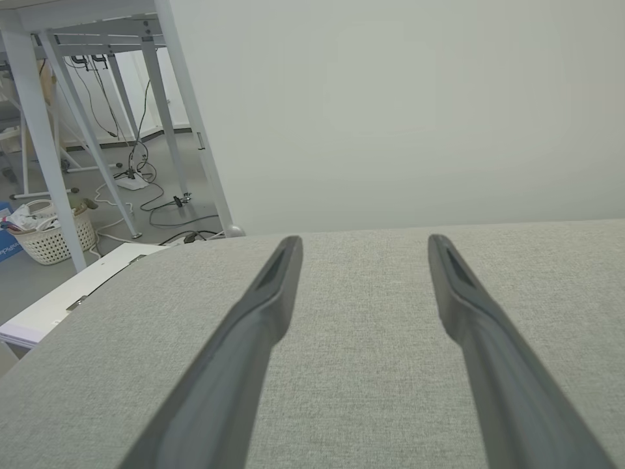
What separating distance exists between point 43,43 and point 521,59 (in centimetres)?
137.0

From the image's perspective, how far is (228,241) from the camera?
18.63 inches

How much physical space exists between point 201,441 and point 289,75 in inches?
23.20

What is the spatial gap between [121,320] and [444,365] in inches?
12.39

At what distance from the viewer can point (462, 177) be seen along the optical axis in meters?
0.578

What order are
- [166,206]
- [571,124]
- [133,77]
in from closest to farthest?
[571,124]
[166,206]
[133,77]

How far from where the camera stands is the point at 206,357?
0.068 metres

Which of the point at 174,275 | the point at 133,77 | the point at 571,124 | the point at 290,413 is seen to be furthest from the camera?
the point at 133,77

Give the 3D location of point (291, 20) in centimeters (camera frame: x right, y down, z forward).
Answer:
(-3.4, -34.9, 50.9)

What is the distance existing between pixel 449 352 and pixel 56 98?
3211 millimetres

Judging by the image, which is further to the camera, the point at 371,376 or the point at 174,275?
the point at 174,275

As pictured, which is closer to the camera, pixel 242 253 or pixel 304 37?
pixel 242 253

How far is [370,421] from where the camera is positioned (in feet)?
0.674

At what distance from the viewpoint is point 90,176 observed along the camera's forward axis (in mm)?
2252

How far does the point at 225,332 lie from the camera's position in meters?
0.073

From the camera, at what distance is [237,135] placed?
639 mm

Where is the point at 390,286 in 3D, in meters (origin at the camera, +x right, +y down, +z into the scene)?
(0.078, 0.051, 0.308)

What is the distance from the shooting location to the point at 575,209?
556 millimetres

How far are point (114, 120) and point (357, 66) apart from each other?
2.631m

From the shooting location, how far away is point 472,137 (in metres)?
0.535

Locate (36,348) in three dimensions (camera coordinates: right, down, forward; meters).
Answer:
(-0.282, 0.117, 0.353)

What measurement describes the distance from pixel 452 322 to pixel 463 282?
0.035ft

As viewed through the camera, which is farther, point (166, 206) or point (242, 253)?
point (166, 206)
